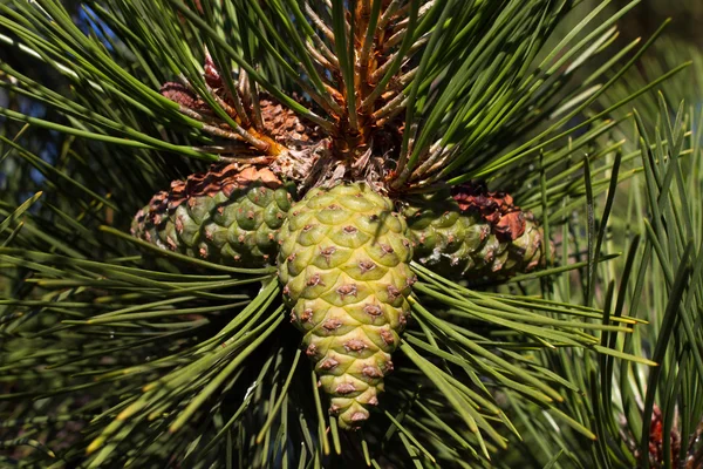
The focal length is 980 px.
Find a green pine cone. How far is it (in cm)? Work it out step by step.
Position in the image: (347, 291)
Edge pixels: (340, 185), (356, 427)
Size in pixels = sqrt((356 - 340)**2 + (427 - 185)**2) = 243 px
Actual size ~ 8.2 cm
Depth = focal length * actual size / size in pixels = 980 * 8.2 / 243 = 33.1 cm
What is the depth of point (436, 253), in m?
0.372
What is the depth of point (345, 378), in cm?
32.8
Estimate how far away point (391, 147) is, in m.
0.384
